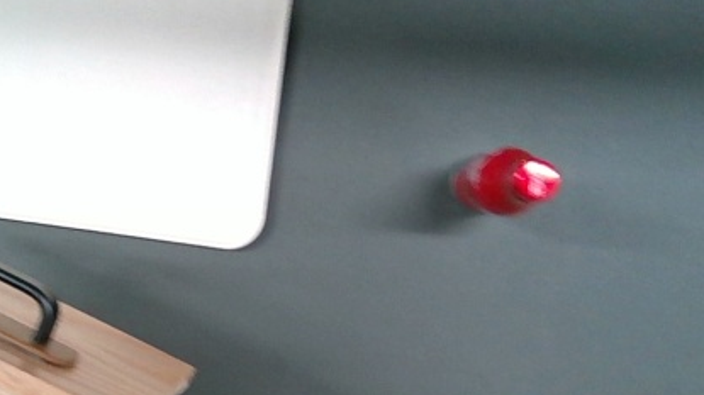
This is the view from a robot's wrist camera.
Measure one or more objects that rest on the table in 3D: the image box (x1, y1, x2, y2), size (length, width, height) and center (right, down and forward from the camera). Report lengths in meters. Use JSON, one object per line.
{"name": "red soda can", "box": [451, 146, 562, 215], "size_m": [0.045, 0.043, 0.191], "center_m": [0.109, -0.011, 0.533]}

